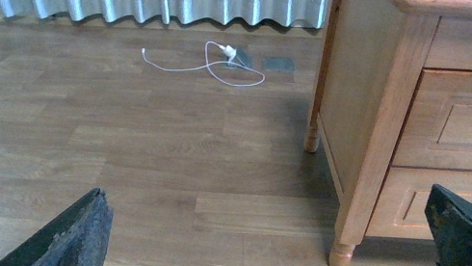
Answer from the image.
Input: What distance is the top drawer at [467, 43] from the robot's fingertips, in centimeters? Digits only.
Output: 43.1
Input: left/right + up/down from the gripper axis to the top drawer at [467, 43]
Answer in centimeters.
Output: right 26.1, then down 6.6
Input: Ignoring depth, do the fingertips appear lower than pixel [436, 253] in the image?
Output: no
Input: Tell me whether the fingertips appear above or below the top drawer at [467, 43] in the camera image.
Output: below
